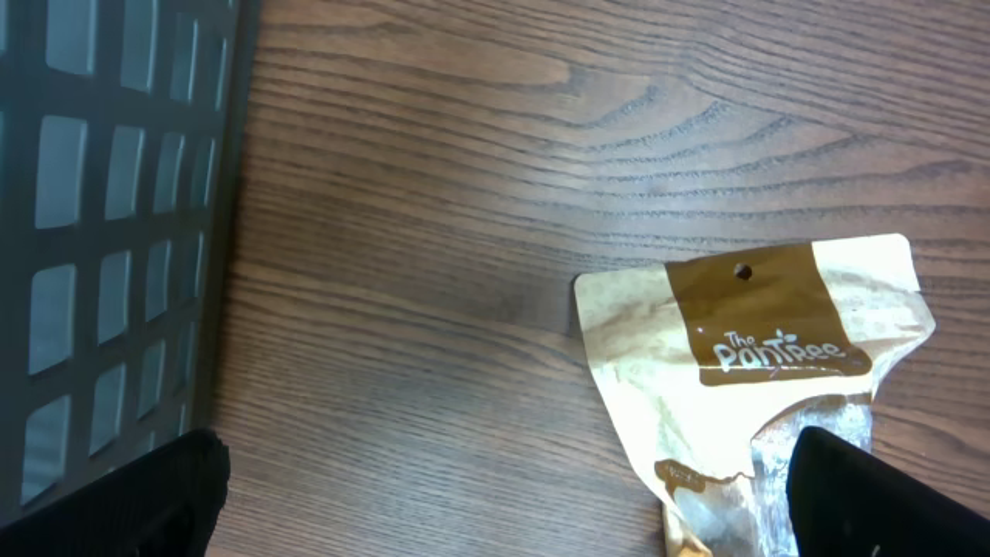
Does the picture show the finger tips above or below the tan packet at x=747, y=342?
The finger tips appear below the tan packet at x=747, y=342 in the picture.

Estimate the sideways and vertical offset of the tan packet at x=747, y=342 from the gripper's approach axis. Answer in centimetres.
The in-plane displacement from the gripper axis to the tan packet at x=747, y=342 amounts to 10.7 centimetres to the right and 4.6 centimetres down.

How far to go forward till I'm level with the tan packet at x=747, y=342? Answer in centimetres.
Projected onto the approach axis, the distance from the fingertips to the tan packet at x=747, y=342 comes to 11.0 centimetres.

